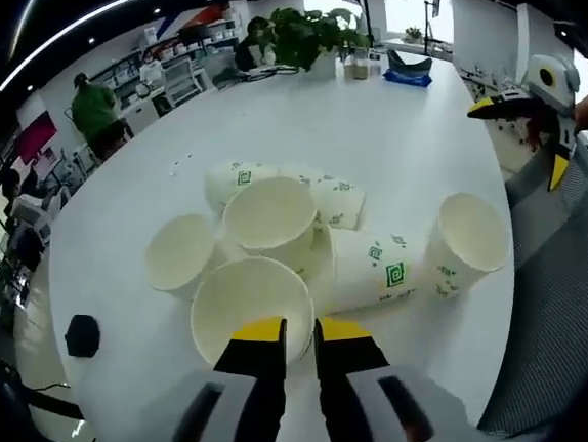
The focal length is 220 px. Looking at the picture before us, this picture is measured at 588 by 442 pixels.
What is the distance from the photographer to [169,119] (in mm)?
718

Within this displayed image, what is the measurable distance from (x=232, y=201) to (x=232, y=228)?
0.026m

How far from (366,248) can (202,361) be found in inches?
7.28

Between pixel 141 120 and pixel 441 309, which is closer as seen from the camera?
pixel 441 309

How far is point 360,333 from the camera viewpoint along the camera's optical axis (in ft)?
0.290

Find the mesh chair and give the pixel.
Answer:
(558, 309)

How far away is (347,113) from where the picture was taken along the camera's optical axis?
435 millimetres

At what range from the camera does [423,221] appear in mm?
227

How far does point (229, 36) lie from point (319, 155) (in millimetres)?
6124

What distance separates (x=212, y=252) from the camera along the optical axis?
0.483ft

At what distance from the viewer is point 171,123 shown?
663 mm

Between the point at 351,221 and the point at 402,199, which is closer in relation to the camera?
the point at 351,221

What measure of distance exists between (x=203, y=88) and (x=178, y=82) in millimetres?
387

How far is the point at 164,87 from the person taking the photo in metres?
1.986

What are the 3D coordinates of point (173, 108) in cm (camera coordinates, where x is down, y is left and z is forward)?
(-143.4, 155.4, 220.1)

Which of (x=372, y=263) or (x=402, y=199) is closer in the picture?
(x=372, y=263)

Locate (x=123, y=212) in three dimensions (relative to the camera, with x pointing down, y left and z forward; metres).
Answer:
(-0.015, 0.359, 0.353)

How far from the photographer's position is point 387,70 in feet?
1.981
